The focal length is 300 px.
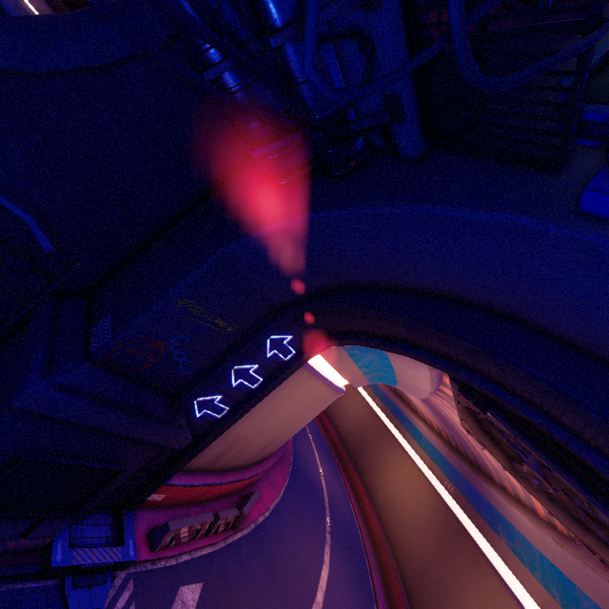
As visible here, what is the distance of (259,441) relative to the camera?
1427 cm

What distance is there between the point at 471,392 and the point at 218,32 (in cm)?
946

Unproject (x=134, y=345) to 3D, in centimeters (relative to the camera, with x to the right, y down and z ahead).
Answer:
(-397, 97, 712)

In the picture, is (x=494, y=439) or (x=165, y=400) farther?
(x=494, y=439)

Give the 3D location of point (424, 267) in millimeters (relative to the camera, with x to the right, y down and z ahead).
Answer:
(2386, -726, 6035)

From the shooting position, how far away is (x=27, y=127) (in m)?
6.43

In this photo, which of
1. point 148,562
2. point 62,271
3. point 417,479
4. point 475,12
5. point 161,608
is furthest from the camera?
point 417,479

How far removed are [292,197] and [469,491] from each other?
28.7 m

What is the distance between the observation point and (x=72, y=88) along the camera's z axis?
644cm

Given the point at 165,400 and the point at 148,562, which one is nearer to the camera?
the point at 165,400

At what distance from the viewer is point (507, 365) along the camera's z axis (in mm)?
5469

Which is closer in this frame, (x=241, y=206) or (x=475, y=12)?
(x=475, y=12)

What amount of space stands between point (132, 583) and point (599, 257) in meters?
13.4

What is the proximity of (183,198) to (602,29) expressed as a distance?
8.55 metres

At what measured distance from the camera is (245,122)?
20.1ft

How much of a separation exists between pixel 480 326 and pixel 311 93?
5.24 meters

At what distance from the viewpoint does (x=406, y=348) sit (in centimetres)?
859

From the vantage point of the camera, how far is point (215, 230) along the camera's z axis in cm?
741

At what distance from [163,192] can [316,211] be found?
4.88 meters

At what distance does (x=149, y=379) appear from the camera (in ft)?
25.8

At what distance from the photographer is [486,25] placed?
15.7 feet

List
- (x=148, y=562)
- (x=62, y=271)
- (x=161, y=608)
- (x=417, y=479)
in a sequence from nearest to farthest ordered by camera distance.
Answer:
(x=62, y=271) → (x=161, y=608) → (x=148, y=562) → (x=417, y=479)

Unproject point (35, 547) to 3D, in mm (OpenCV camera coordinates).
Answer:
(-6573, 5945, 7445)
